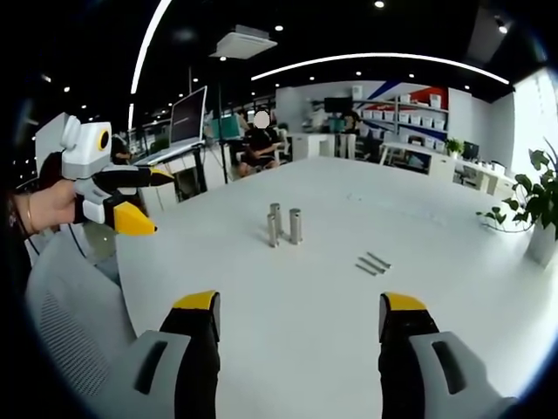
how far apart the point at (285, 184) and the point at (166, 267)
I need it in inches.

Around 18.7 inches

Is the point at (417, 227) or is the point at (317, 118) the farther one from the camera?

The point at (317, 118)

When you look at this picture and think about how far things are from the camera, which would you say is nearer, the point at (285, 184) or the point at (273, 140)?

The point at (285, 184)

Does the camera see the point at (166, 267) at a greater distance than the point at (376, 230)?

No

